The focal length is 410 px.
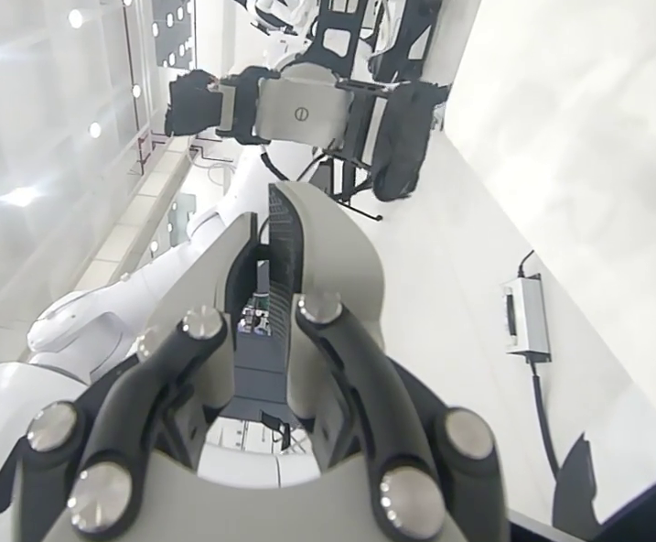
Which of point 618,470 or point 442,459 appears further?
point 618,470

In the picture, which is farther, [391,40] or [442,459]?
[391,40]

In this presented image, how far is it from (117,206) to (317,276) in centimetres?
754.8

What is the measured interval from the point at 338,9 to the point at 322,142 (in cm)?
11.5

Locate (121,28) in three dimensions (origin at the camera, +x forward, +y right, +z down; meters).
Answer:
(5.798, -3.438, -4.037)

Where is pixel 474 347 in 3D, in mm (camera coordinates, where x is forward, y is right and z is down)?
(1973, 610, 308)

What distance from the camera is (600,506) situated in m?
0.803

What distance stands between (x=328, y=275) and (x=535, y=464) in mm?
1713

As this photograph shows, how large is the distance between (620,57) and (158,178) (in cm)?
735.7

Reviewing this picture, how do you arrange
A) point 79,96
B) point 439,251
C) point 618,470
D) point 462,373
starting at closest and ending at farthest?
point 618,470 → point 462,373 → point 439,251 → point 79,96

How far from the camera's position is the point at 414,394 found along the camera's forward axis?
3.50 inches

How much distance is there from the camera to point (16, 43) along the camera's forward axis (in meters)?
4.135

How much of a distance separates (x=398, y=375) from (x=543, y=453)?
1.667 metres

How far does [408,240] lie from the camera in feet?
9.568

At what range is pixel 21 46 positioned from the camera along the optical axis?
420.2 cm

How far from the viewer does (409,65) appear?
2.801 m

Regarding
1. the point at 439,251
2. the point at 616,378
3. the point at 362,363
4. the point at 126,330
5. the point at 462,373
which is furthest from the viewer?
the point at 439,251

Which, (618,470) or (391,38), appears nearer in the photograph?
(618,470)

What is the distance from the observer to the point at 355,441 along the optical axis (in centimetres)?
7.9

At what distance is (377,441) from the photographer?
0.243 feet

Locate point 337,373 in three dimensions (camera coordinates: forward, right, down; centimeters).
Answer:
(8.5, 0.1, 1.9)

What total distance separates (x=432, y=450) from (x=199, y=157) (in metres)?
7.305

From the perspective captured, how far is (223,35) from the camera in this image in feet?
20.104
